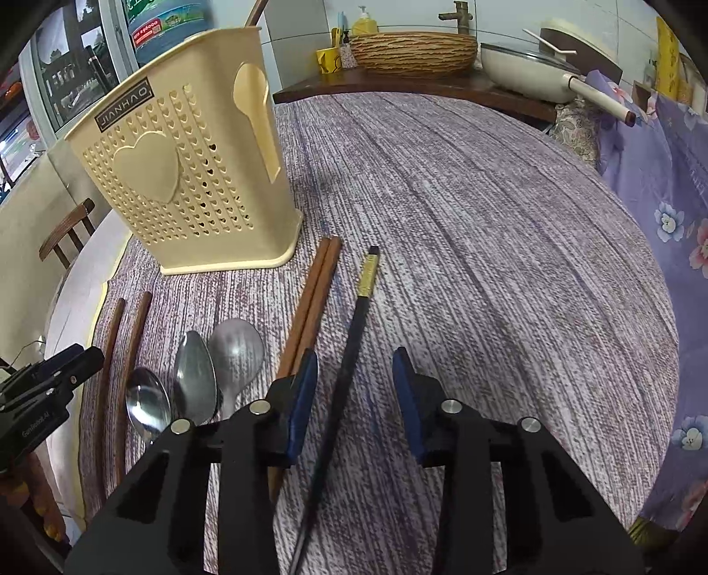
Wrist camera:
The range from the camera to the spot at (499, 150) is 10 in.
The depth of the spot at (137, 277) is 8 in.
The distance from the camera to the spot at (442, 330) is 6 in.
From the camera's viewpoint, the closer of the spot at (279, 492) and the spot at (447, 202) is the spot at (279, 492).
The real-world distance between the spot at (442, 330) and the spot at (538, 285) is approximately 3 in.
